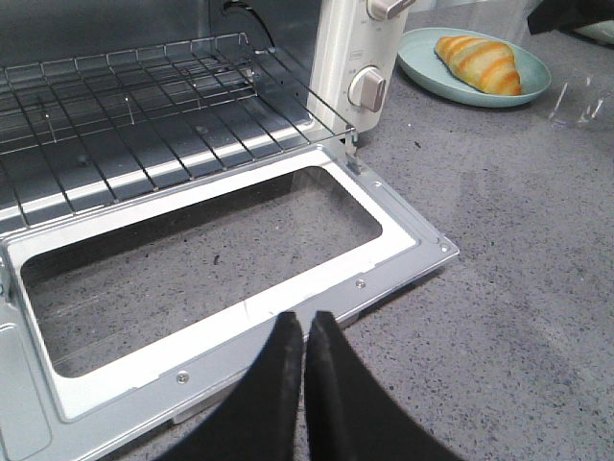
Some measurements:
Prompt: What depth does the camera see point (x=247, y=290) at?
(A) 33 centimeters
(B) 16 centimeters
Response: A

Prompt: What depth does the camera see point (x=412, y=252) at?
(A) 33 centimeters
(B) 16 centimeters
Response: A

Prompt: What depth does the camera see point (x=177, y=319) at?
(A) 31 centimeters
(B) 16 centimeters
Response: A

Prompt: What depth does the camera see point (x=589, y=247) at?
(A) 13 centimeters
(B) 40 centimeters
(C) 23 centimeters
(D) 71 centimeters
Response: B

